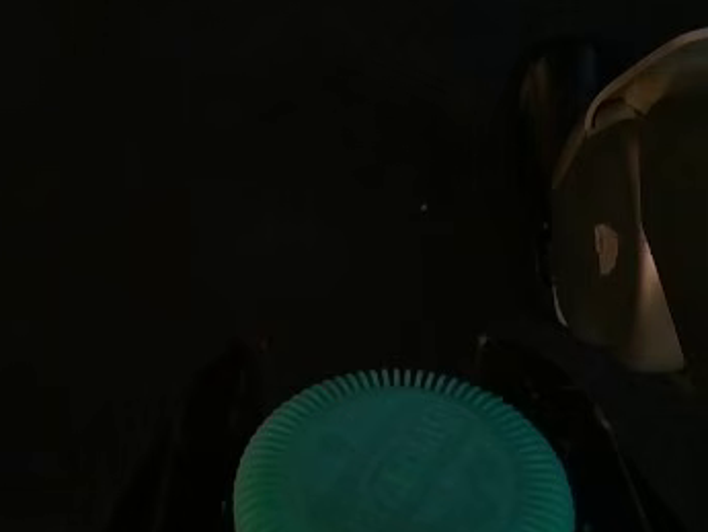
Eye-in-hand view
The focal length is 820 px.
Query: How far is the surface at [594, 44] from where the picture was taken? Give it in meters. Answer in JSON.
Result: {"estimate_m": 0.569}
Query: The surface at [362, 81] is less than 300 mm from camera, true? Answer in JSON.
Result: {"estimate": false}
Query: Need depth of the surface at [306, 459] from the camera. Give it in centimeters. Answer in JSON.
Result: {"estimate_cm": 7.0}
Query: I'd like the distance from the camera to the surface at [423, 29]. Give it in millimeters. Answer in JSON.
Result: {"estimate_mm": 581}
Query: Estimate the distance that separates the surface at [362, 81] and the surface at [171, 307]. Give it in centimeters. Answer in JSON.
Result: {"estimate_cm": 22.8}
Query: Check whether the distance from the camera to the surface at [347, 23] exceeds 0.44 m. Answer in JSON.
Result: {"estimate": true}
